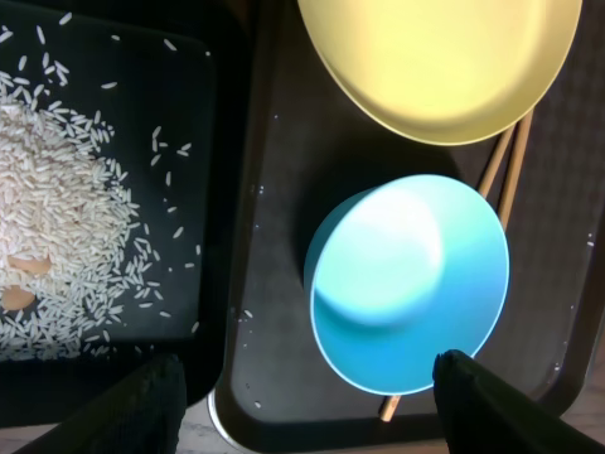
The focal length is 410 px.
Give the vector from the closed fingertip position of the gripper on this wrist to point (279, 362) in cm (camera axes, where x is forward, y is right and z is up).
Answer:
(15.4, -1.4, -4.8)

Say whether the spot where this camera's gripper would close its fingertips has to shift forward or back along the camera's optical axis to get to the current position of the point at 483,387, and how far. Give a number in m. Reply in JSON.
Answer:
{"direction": "back", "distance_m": 0.023}

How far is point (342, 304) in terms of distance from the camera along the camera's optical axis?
25.1 cm

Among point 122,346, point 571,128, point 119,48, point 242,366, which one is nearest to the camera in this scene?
point 119,48

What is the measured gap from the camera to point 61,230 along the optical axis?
19.5cm

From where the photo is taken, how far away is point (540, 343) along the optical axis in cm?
31.7

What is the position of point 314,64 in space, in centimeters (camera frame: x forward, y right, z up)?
(22.2, 0.6, 8.8)

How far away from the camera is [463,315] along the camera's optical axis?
0.831 feet

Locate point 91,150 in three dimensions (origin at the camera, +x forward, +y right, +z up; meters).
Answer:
(0.195, -0.101, 0.036)

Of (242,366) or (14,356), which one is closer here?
(14,356)

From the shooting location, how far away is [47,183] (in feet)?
0.623

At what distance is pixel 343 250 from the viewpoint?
245mm

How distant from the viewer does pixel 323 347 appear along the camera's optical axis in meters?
0.207

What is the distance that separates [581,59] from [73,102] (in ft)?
1.048

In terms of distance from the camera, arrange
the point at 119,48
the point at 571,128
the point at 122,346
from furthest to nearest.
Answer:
the point at 571,128
the point at 122,346
the point at 119,48

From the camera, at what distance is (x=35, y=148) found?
186 millimetres

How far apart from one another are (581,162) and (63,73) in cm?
33.5

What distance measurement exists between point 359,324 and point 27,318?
7.12 inches

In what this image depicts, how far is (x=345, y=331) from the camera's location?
9.81 inches

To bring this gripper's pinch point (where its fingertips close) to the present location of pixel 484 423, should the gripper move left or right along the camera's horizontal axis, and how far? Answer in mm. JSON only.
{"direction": "right", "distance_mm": 32}

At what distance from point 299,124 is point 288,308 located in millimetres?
107

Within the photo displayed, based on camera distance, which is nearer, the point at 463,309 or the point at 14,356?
the point at 14,356

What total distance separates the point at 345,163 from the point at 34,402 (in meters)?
0.194

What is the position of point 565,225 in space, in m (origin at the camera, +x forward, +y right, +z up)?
(0.303, 0.197, 0.001)

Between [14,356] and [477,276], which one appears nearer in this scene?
[14,356]

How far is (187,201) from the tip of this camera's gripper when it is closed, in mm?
141

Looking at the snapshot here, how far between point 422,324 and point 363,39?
0.177 m
